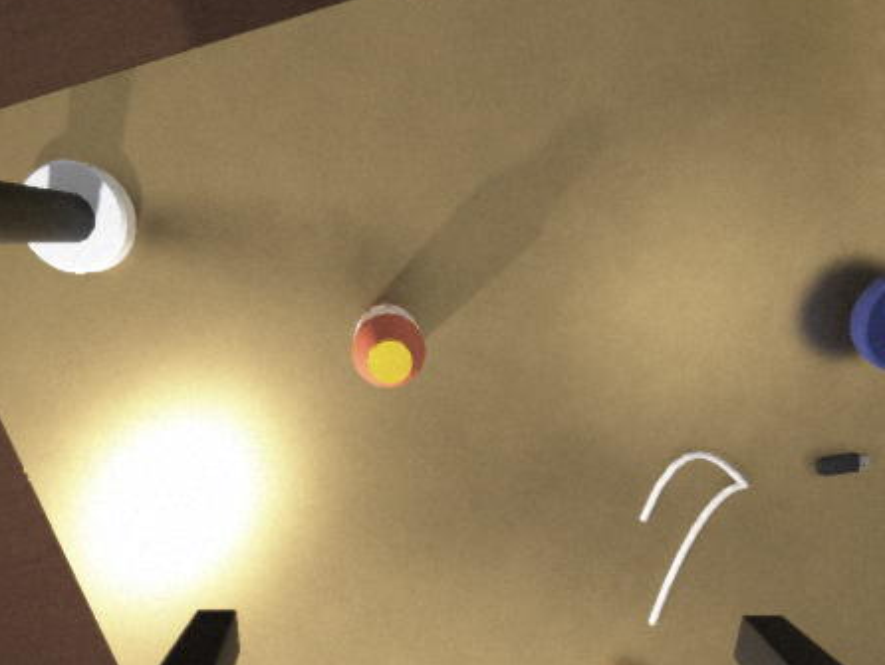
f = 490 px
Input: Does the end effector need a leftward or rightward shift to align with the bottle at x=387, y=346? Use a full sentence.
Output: Compared with the jaws, the bottle at x=387, y=346 is off to the left.
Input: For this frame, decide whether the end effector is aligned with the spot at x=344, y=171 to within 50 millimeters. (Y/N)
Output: N
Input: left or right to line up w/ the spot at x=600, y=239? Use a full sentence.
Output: Horizontally, the spot at x=600, y=239 is offset from the gripper to the right.
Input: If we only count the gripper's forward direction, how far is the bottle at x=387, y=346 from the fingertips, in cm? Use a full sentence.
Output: Along where the gripper points, the separation between its tips and the bottle at x=387, y=346 is 25.3 centimeters.
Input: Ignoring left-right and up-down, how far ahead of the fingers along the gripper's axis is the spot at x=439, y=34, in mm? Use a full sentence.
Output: The fingertips would draw even with the spot at x=439, y=34 after a forward move of 378 millimeters.
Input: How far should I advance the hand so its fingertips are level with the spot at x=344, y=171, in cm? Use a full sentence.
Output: Moving straight along its axis, the tool tip reaches the level of the spot at x=344, y=171 after 37.4 centimeters.
